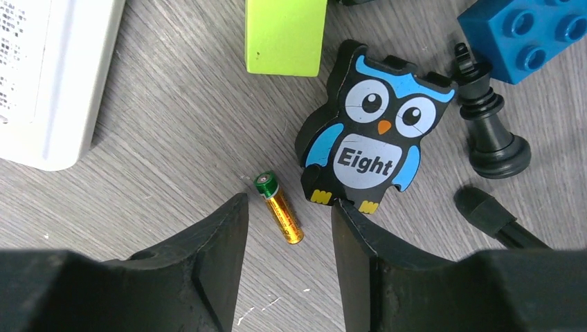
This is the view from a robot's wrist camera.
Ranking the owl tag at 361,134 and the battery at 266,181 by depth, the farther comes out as the battery.
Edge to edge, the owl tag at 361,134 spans 0.049 m.
